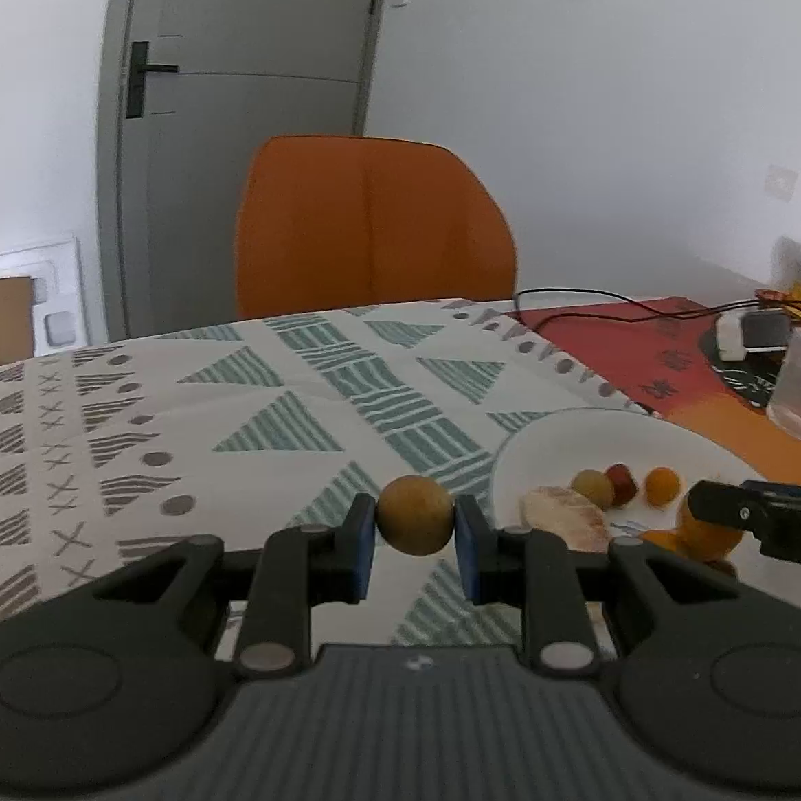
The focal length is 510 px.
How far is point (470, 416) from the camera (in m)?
0.374
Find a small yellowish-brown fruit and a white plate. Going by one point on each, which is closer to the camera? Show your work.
Small yellowish-brown fruit: pixel (413, 505), depth ≈ 13.6 cm
White plate: pixel (551, 449), depth ≈ 30.4 cm
Compare the depths: 13.6 < 30.4
Closer: small yellowish-brown fruit
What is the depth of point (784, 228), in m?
0.652
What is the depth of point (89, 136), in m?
1.123
